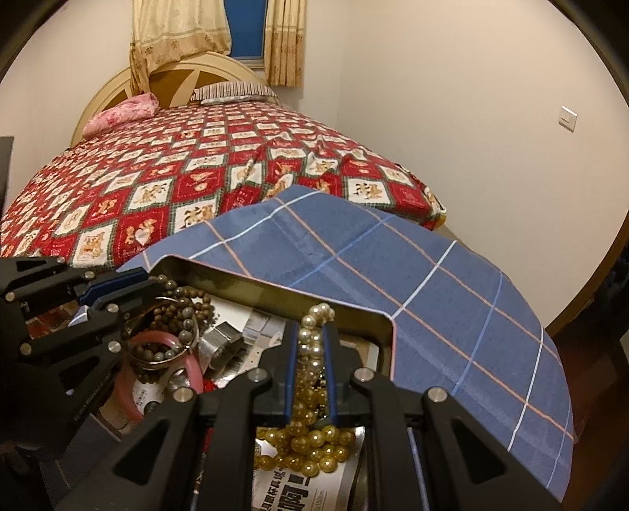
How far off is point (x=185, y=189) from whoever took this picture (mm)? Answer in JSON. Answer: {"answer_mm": 350}
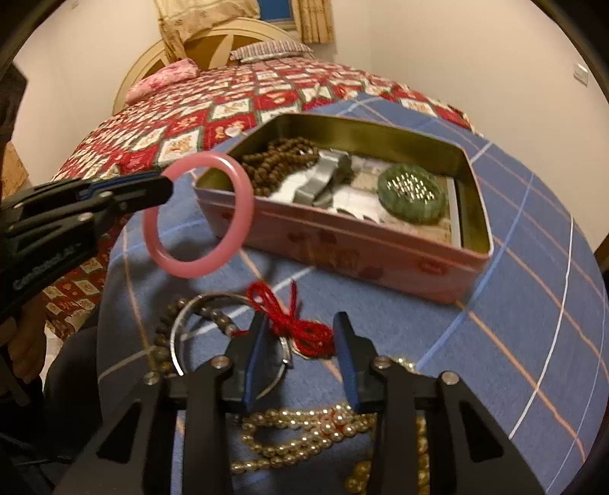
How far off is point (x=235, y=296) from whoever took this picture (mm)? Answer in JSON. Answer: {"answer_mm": 141}
